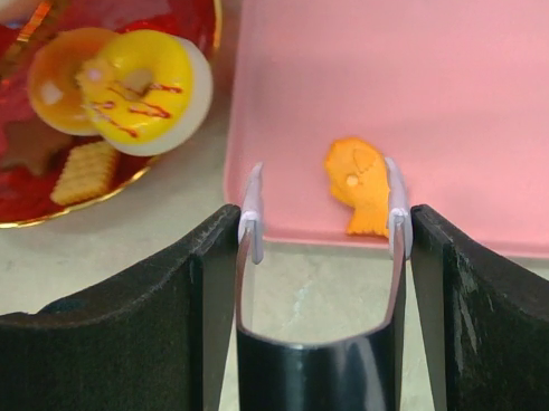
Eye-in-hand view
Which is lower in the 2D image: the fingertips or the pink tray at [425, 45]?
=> the fingertips
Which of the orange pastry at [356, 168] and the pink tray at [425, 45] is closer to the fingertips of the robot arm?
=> orange pastry
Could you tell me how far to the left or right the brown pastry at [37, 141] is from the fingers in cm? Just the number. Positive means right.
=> -18.2
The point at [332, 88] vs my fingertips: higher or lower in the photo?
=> higher
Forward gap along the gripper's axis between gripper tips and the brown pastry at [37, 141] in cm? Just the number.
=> 11.8
